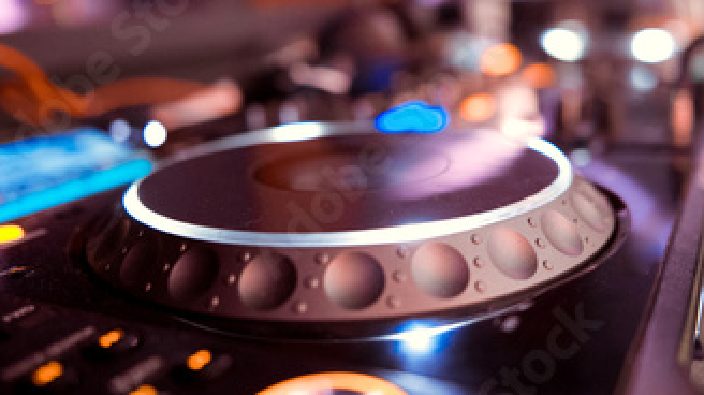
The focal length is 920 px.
Estimate how far from the lens the turntable platter at (353, 224) is. (Unit: inches) -> It's about 13.8 inches away.
Length of the straight line joining the turntable platter at (353, 224) and pixel (642, 385)? (Unit: inches) -> They're about 4.9 inches apart.
Is pixel (198, 316) or is pixel (642, 385) the farther one from the camera? -> pixel (198, 316)
What's the depth to pixel (426, 327)? (Unit: inches) -> Approximately 12.6 inches.
depth of pixel (112, 280)
(Unit: inches) -> It's roughly 14.0 inches from the lens.
What distance is there between pixel (112, 280) and pixel (426, 327)? (Unit: inches) -> The distance is about 5.0 inches.
